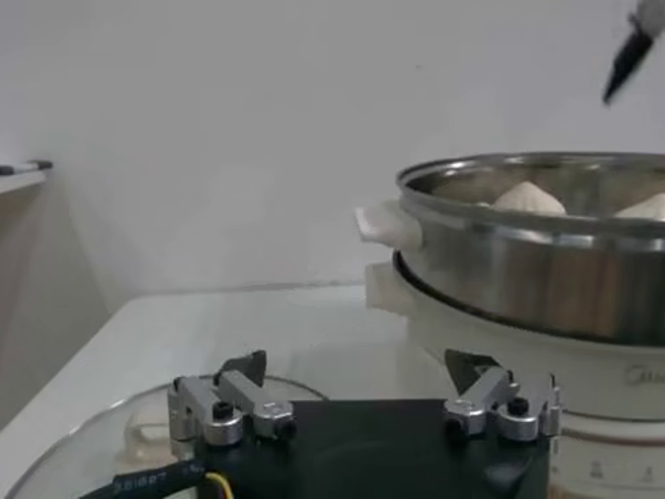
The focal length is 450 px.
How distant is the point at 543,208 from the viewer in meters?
0.42

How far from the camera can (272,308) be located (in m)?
0.65

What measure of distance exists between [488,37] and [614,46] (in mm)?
180

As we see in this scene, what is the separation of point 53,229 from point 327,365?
0.49 meters

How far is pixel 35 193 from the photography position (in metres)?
0.66

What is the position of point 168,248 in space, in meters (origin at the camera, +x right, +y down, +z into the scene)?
(-0.257, -0.001, 0.698)

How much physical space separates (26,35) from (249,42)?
0.30m

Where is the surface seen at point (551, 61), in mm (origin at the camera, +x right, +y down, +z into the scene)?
(308, -263, 621)

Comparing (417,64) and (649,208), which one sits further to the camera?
(417,64)

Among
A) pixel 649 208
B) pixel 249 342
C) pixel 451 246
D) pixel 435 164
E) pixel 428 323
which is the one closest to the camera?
pixel 451 246

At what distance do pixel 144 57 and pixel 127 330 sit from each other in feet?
1.23

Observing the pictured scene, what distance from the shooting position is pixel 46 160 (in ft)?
2.13

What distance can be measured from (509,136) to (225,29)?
1.409ft

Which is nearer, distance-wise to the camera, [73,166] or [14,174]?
[14,174]

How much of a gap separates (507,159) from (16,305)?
76.8 cm

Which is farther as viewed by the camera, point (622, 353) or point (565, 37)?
point (565, 37)

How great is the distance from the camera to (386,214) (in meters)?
0.35

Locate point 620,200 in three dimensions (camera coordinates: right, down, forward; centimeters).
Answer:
(29.2, -5.0, 44.6)

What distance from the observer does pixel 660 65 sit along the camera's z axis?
0.62 m

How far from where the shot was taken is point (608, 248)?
0.23m

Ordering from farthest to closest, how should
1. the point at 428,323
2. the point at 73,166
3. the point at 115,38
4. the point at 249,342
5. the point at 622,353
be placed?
1. the point at 73,166
2. the point at 115,38
3. the point at 249,342
4. the point at 428,323
5. the point at 622,353

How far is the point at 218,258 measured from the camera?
705mm

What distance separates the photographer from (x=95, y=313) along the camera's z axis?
730 mm
